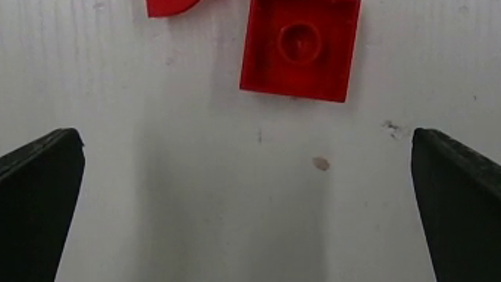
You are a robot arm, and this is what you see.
Prompt: Is the square red brick seen at <300, 41> positioned to the left or right of the gripper in this frame?
Response: right

Prompt: After a 20 mm push forward along its pointing axis, is the end effector still shy of the square red brick seen at <300, 41>? True or false?
Response: true

